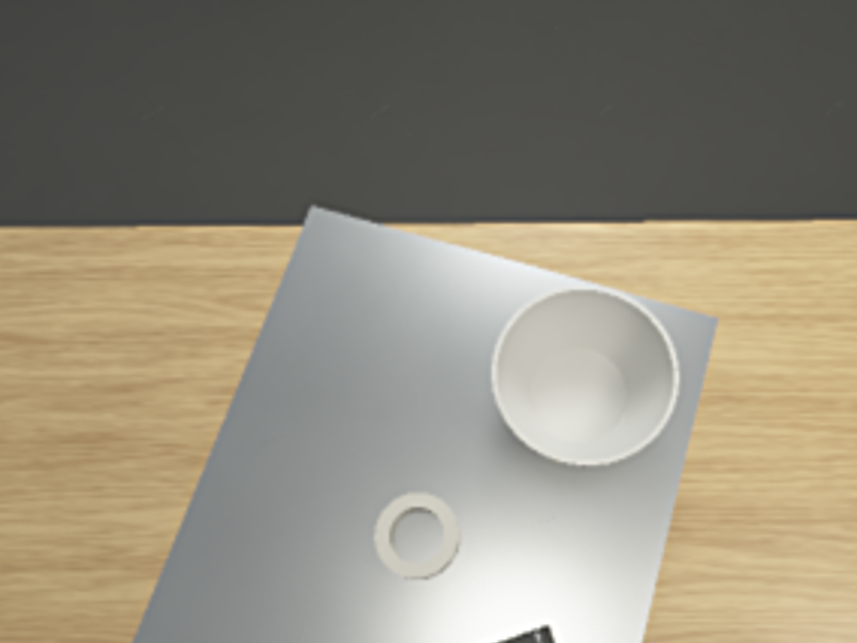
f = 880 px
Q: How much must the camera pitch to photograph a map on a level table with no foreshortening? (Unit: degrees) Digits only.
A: 20
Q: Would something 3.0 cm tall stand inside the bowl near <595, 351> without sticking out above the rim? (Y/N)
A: Y
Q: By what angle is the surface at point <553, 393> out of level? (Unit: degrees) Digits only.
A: 0
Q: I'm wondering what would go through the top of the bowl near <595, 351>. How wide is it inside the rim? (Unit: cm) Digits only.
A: 10.3
